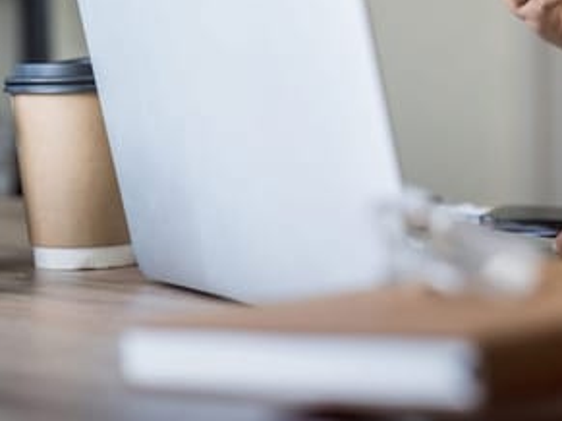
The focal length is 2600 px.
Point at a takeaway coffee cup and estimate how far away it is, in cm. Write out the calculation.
Pixel: (66, 168)
Opposite edges: (45, 62), (87, 267)
Size in the image = √((87 − 45)² + (267 − 62)²) = 209 px
Real size ≈ 11.2 cm
Depth = focal length × real size / size in the image = 2600 × 11.2 / 209 = 139.3 cm
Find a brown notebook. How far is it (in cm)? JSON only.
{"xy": [487, 335], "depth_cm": 83.5}
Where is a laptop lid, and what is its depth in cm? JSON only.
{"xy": [232, 55], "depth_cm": 110.7}
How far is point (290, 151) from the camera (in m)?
1.059
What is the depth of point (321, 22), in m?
1.027
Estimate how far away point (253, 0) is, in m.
1.079
